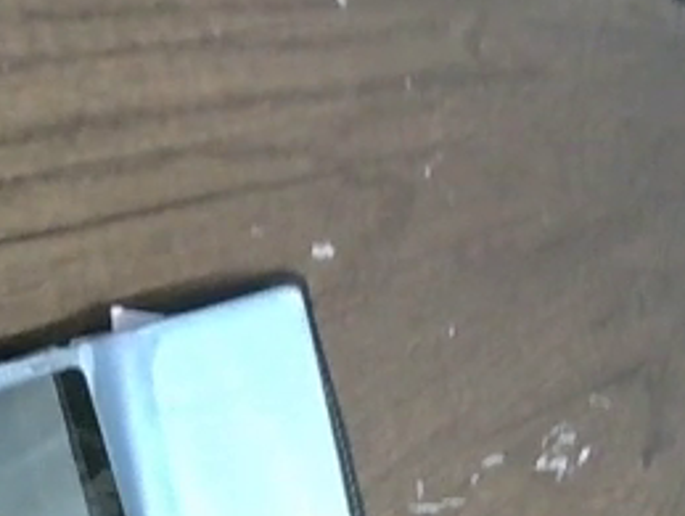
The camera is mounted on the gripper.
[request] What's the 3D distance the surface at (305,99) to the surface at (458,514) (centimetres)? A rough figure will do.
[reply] approx 13 centimetres
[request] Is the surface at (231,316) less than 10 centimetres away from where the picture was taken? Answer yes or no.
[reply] no
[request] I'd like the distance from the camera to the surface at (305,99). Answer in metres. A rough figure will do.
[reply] About 0.29 metres.
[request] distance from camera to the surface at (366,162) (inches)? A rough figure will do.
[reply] About 12 inches.
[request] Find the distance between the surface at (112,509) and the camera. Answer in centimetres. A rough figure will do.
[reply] Estimated at 20 centimetres.
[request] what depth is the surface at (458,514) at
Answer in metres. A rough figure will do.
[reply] I'd estimate 0.31 metres.
